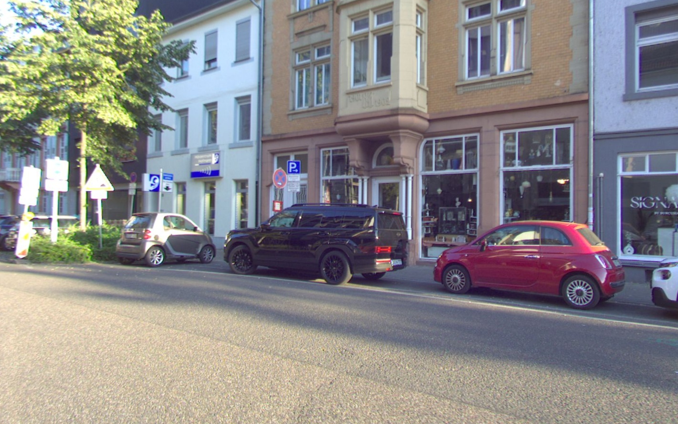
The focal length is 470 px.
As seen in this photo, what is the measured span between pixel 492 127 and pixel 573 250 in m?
5.84

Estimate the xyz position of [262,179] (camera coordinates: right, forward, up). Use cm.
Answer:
(-301, 1884, 125)

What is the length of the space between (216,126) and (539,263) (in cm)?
1737

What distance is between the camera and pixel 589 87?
1174 cm

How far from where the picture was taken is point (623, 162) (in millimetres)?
11358

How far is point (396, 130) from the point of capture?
13884mm

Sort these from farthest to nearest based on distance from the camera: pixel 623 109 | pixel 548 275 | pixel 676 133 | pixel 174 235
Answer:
1. pixel 174 235
2. pixel 623 109
3. pixel 676 133
4. pixel 548 275

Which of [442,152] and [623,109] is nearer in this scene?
[623,109]

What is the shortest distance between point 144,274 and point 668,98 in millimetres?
12994

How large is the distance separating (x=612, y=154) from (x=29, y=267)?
15.7m

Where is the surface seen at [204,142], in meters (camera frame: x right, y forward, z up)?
(-6.08, 21.45, 3.06)

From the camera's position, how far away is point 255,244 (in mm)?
11599

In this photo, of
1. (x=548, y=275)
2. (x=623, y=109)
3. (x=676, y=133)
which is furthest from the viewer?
(x=623, y=109)

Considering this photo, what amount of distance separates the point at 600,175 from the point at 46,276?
13.3 meters

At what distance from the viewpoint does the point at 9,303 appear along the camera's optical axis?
7.47 m

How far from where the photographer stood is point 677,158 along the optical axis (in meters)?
10.7

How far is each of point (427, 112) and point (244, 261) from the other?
707 cm

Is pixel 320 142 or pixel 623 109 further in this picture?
pixel 320 142

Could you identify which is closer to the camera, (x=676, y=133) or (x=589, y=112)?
(x=676, y=133)

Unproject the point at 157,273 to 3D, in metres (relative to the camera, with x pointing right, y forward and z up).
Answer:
(-4.46, 11.73, -1.47)

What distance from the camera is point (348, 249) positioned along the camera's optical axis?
33.1ft

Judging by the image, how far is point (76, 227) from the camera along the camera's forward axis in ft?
55.4

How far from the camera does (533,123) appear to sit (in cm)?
1260
